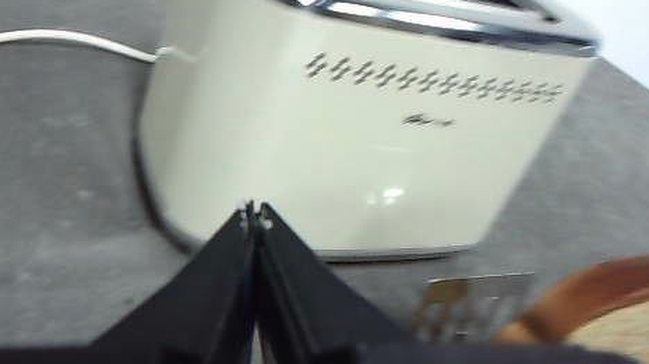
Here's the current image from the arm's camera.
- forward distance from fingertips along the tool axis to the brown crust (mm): 82
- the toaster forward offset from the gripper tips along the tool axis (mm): 189
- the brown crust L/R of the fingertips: right
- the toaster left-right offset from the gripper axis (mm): 59 to the right
